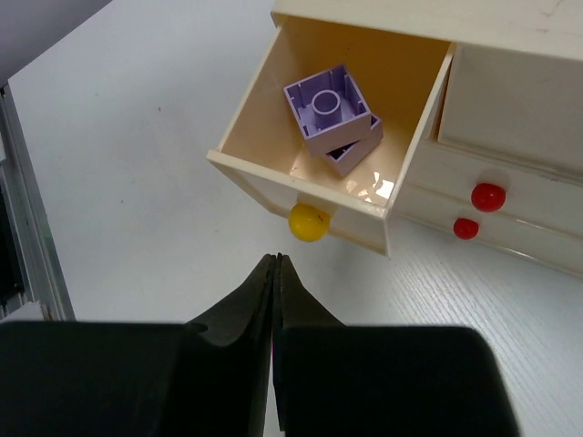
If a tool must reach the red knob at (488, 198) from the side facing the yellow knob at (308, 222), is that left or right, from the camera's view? Left.
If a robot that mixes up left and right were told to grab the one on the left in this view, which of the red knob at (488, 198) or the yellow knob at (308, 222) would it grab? The red knob.
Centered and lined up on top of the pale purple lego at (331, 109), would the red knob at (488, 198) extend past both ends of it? No.
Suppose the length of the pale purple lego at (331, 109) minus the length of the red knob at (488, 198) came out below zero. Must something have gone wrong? Yes.
